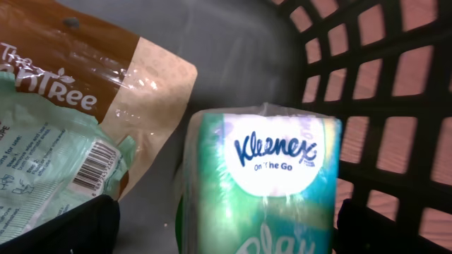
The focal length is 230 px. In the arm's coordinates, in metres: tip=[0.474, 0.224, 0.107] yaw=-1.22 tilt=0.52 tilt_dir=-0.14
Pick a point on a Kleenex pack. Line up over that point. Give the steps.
Kleenex pack: at (261, 156)
Where the gripper would land: (224, 208)
Gap right in the image ≈ 0.003 m
Gap up in the image ≈ 0.026 m
Image right, in the arm's axes = (cos(yaw), sin(yaw)) = (cos(-1.22), sin(-1.22)) = (0.344, -0.939)
Image up, in the arm's axes = (-sin(yaw), cos(yaw)) = (0.939, 0.344)
Move = gap right * image right + gap up * image up = 0.003 * (0.344, -0.939) + 0.026 * (0.939, 0.344) = (0.025, 0.006) m
New position = tip + move = (0.474, 0.224) + (0.025, 0.006) = (0.499, 0.230) m
Distance to move = sqrt(0.025^2 + 0.006^2) = 0.026 m
Lined up before the move (within 0.02 m)? 0.026 >= 0.02, so no
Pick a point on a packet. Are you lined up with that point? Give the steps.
Packet: at (65, 166)
Where the gripper would land: (224, 208)
Gap right in the image ≈ -0.073 m
Gap up in the image ≈ 0.013 m
Image right, in the arm's axes = (cos(yaw), sin(yaw)) = (cos(-1.22), sin(-1.22)) = (0.344, -0.939)
Image up, in the arm's axes = (-sin(yaw), cos(yaw)) = (0.939, 0.344)
Move = gap right * image right + gap up * image up = -0.073 * (0.344, -0.939) + 0.013 * (0.939, 0.344) = (-0.013, 0.073) m
New position = tip + move = (0.474, 0.224) + (-0.013, 0.073) = (0.461, 0.297) m
Distance to move = sqrt((-0.013)^2 + 0.073^2) = 0.074 m
Lined up (within 0.02 m)? 0.074 >= 0.02, so no
